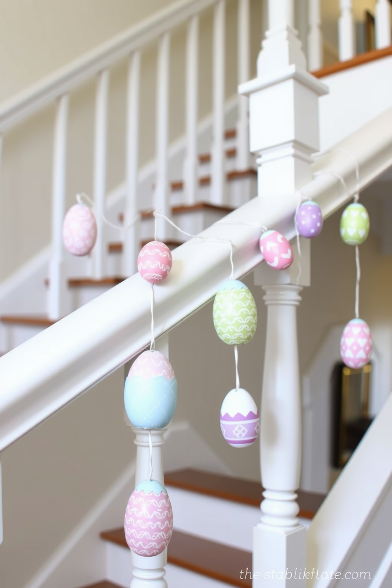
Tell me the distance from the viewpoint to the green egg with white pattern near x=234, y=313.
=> 87 cm.
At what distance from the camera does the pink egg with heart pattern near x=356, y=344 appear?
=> 106 cm.
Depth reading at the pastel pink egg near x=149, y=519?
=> 81 cm.
